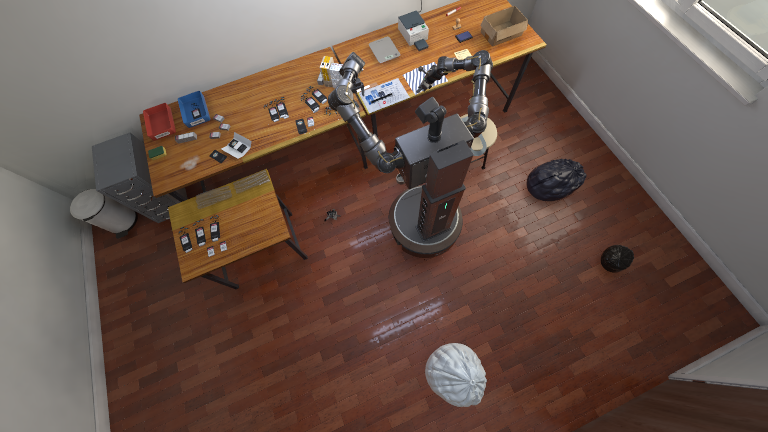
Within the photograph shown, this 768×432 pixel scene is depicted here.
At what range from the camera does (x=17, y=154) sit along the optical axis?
7.357ft

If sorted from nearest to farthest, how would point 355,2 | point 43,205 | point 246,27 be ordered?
point 246,27 → point 355,2 → point 43,205

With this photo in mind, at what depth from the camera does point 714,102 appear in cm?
202.6

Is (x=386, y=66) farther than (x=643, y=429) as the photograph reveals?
Yes

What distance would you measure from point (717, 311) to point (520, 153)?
5.851ft

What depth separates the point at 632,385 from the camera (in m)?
2.19

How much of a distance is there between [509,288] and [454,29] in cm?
197.8

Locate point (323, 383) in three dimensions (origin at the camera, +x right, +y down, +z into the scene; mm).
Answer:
(-420, 1163, 2280)

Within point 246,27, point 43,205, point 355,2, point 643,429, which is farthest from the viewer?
point 43,205

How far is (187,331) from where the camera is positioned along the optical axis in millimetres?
2457

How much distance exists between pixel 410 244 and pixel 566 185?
1.33 m

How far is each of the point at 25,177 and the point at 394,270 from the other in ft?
9.22

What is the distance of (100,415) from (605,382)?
3.40m

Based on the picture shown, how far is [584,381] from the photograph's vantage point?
2.21 m

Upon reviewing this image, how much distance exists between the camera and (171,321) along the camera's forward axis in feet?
8.17

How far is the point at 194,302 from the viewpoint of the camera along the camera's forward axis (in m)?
2.54

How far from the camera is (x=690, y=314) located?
233.1cm

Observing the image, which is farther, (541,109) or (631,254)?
(541,109)

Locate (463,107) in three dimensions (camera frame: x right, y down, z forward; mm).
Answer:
(753, -1028, 3111)

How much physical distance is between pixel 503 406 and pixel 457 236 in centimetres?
116.6

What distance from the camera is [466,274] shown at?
8.253ft

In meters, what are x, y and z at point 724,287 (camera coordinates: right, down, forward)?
(2.477, 0.520, 2.389)

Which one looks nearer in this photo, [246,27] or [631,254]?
[246,27]
